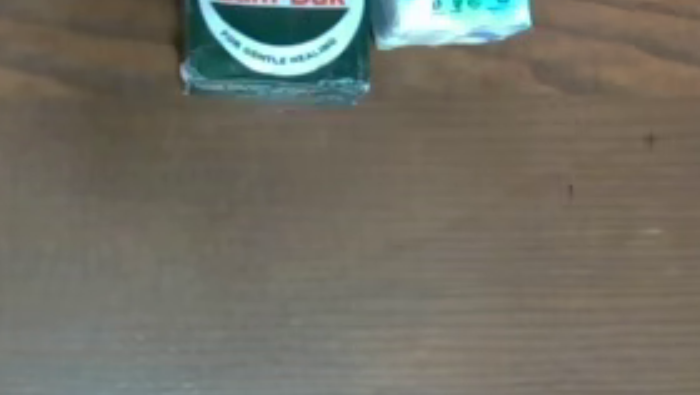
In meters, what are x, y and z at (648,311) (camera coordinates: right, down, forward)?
(0.115, 0.045, 0.322)

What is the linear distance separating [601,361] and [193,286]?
0.521ft

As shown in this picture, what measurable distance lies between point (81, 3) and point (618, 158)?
0.208 m

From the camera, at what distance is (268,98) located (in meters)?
0.286

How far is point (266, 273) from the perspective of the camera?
293 mm

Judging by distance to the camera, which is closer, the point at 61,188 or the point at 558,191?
the point at 61,188

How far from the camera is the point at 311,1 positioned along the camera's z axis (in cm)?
28.1

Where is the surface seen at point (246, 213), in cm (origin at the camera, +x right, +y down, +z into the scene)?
(-3.8, 0.6, 29.4)

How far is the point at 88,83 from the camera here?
28.7cm

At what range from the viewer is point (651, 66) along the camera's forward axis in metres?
0.331

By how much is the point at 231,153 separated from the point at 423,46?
0.082 m

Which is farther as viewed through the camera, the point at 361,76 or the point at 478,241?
the point at 478,241

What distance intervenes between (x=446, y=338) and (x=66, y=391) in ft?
0.461

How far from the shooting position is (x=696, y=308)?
1.071ft

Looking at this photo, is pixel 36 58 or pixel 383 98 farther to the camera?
pixel 383 98

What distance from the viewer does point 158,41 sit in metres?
0.294

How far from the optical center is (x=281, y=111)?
300 mm

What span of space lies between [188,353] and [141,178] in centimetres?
6.5

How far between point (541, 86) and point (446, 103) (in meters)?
0.038

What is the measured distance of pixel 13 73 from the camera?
0.282 m

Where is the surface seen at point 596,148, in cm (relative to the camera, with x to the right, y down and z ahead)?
(9.3, -1.8, 32.4)
